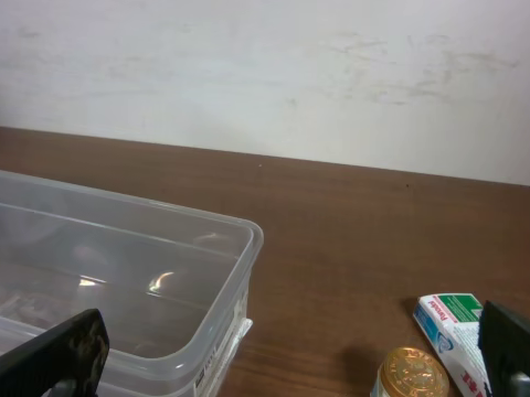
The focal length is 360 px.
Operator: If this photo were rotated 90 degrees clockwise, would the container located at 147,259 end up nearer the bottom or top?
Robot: top
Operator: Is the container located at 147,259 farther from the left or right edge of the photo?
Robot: right
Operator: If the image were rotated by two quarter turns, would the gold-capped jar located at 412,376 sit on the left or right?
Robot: left
